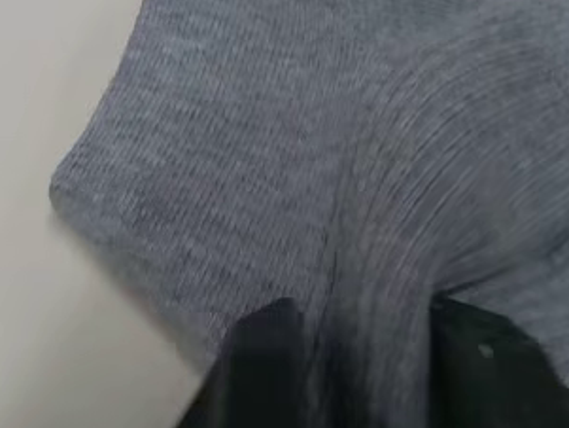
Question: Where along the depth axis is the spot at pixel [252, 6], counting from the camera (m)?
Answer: 0.128 m

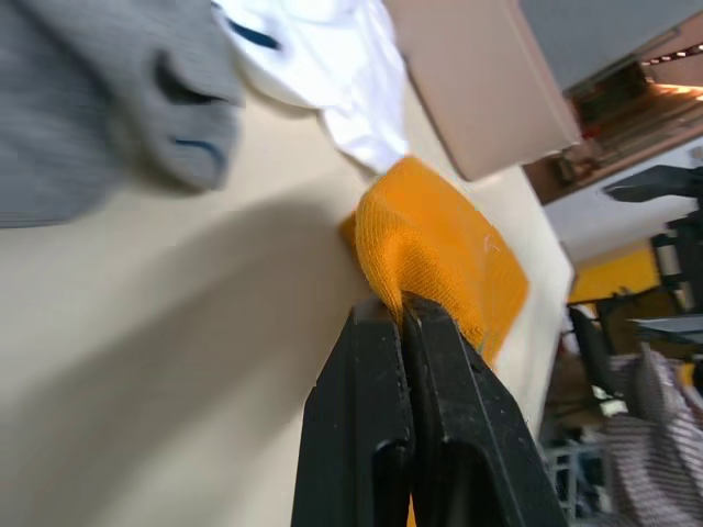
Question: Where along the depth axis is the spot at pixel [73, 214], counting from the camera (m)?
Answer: 0.125 m

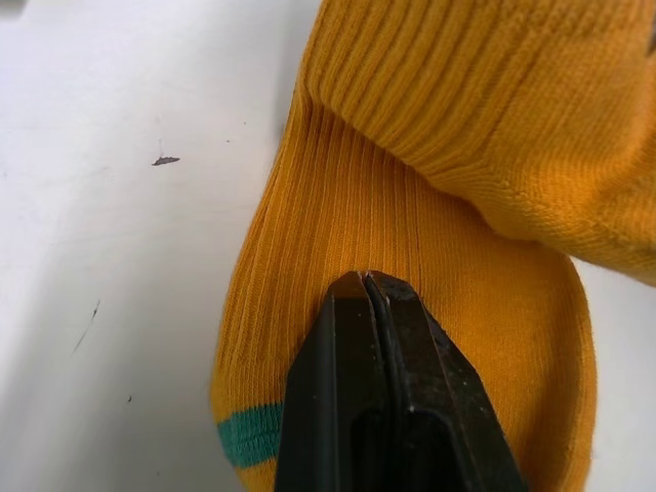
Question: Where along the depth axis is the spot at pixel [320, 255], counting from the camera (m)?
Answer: 0.095 m

